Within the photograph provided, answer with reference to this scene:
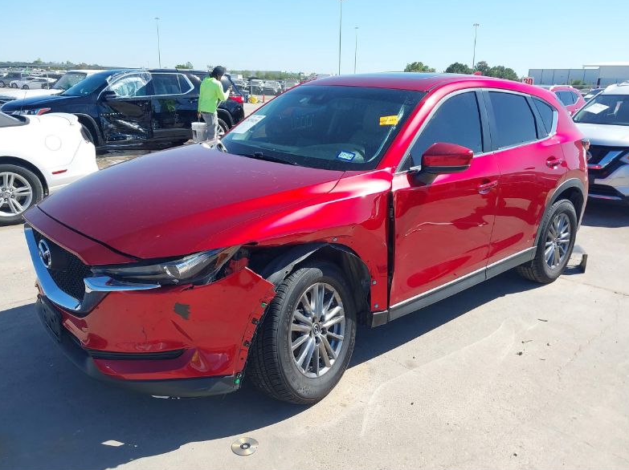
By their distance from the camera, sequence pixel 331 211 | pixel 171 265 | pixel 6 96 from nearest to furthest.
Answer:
pixel 171 265
pixel 331 211
pixel 6 96

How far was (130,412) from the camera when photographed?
10.1ft

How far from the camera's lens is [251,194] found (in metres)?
2.91

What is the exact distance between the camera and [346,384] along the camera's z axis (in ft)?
11.3

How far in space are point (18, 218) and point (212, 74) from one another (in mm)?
5356

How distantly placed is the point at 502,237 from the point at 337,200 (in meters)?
1.86

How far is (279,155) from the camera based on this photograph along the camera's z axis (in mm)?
3635

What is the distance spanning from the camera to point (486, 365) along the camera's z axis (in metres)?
3.74

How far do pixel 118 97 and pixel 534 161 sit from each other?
8319 mm

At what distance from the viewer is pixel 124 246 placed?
2.58 meters

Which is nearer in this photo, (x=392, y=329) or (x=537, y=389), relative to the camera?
(x=537, y=389)

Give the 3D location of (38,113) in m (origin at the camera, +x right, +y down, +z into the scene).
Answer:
(-4.76, -2.10, 9.44)

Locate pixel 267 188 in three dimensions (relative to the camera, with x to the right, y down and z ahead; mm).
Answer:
(-253, -250, 2986)

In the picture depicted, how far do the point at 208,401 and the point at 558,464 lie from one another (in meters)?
1.90

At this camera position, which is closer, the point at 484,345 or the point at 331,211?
the point at 331,211

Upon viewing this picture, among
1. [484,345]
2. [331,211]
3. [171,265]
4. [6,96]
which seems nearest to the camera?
[171,265]

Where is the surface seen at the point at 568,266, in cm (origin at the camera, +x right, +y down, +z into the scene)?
(267, 33, 584)

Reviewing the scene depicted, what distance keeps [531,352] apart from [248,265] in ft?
7.71

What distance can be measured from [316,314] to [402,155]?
44.4 inches

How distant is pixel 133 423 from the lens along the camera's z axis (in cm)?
297

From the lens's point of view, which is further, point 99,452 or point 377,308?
point 377,308

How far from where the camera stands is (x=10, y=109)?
1020 centimetres

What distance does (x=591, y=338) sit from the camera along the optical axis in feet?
13.8
